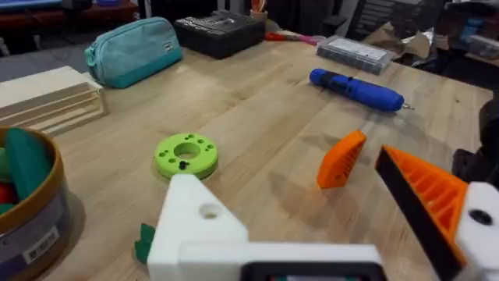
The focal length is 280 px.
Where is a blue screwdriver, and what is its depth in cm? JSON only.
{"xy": [375, 96], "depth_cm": 58.2}
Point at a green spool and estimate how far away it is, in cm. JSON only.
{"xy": [185, 153], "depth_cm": 42.6}
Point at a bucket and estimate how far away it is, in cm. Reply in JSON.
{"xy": [37, 222], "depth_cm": 23.3}
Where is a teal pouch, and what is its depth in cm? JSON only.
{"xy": [137, 49], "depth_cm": 58.0}
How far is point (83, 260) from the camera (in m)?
0.286
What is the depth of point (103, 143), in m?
0.430
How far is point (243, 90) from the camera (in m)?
0.613
